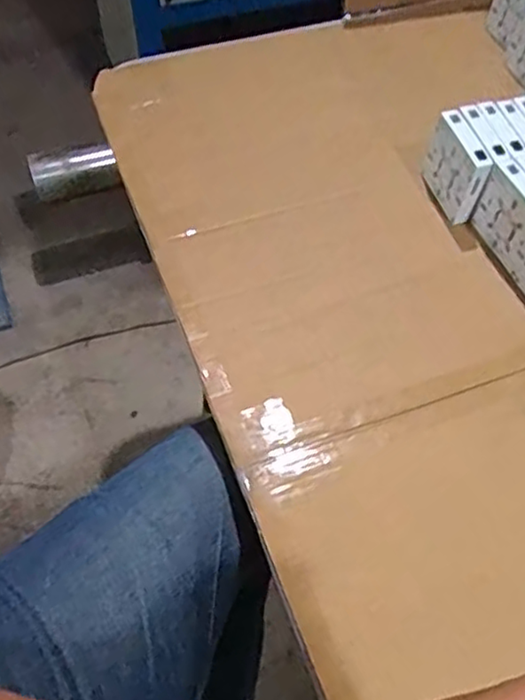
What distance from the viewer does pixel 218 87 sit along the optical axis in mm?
859

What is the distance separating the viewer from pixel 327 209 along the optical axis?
0.75 metres

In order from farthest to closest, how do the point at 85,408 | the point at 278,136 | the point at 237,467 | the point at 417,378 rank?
the point at 85,408 → the point at 278,136 → the point at 417,378 → the point at 237,467

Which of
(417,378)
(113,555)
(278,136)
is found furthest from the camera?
(278,136)

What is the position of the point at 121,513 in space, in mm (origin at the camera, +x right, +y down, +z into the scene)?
(-112, 131, 530)

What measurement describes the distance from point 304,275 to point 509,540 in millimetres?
321

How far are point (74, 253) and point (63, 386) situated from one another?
0.39 meters

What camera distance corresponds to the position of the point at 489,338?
25.49 inches

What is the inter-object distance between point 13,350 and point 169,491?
104.0cm

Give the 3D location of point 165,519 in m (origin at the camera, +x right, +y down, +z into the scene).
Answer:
(-0.079, 0.139, 0.541)

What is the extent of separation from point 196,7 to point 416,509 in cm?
135.2

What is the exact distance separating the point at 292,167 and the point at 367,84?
0.18 m

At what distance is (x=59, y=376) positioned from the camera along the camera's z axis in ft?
4.77

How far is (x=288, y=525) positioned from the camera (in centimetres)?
54.1

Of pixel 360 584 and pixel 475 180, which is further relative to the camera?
pixel 475 180

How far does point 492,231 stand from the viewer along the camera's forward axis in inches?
27.61

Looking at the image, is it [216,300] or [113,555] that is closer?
[113,555]

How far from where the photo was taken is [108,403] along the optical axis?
1.42 meters

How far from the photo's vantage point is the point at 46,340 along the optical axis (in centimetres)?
150.1

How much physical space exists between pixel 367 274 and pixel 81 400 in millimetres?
907

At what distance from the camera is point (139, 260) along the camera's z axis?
163.4 centimetres

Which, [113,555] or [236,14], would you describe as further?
[236,14]

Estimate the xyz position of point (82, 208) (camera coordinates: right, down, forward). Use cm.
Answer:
(-42.8, -33.7, 156.8)
